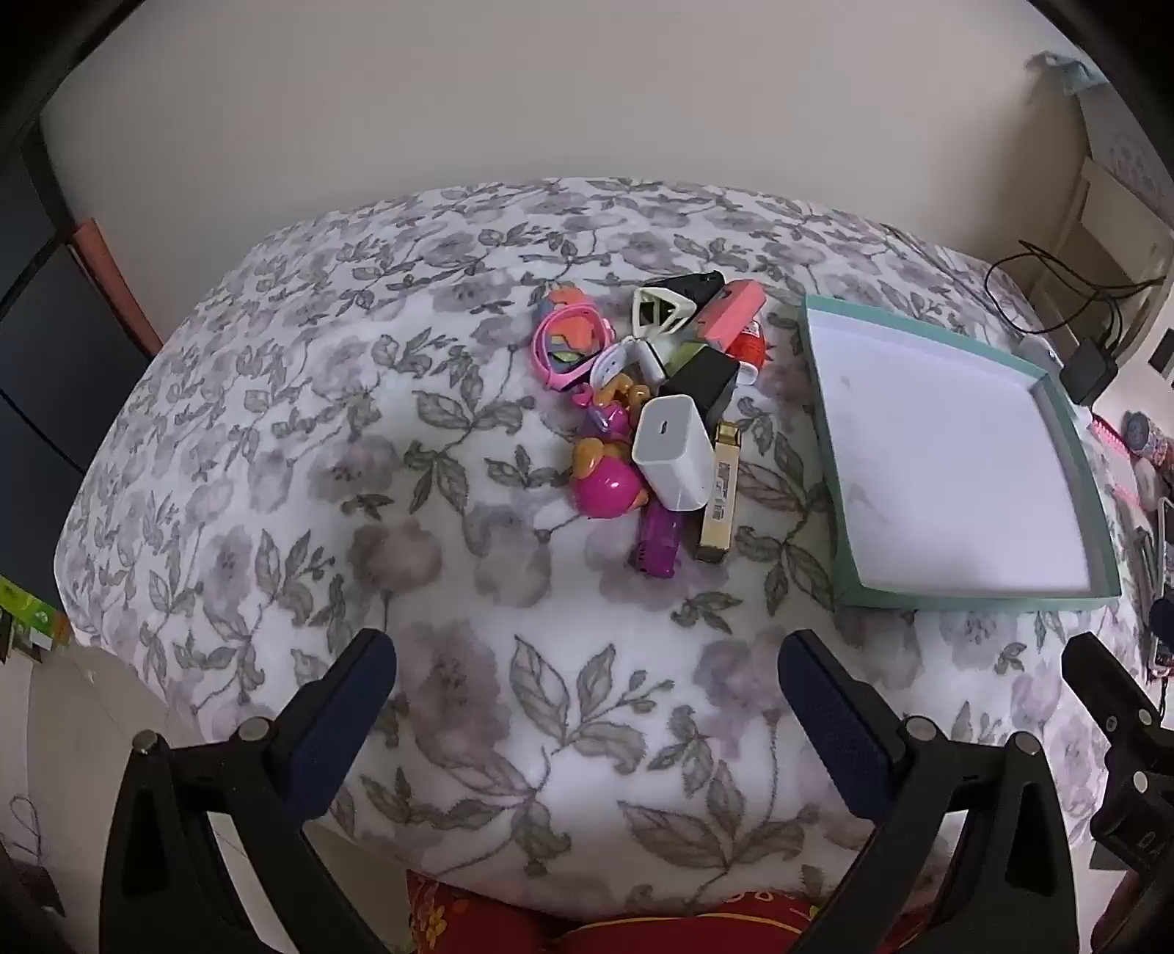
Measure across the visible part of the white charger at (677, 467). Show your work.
True span ≈ 5.8 cm
Endpoints: (652, 400), (693, 509)
Span in pixels = √((693 − 652)² + (509 − 400)²) = 116 px
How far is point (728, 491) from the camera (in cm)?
22.9
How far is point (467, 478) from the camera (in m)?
0.269
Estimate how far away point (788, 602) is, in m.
0.216
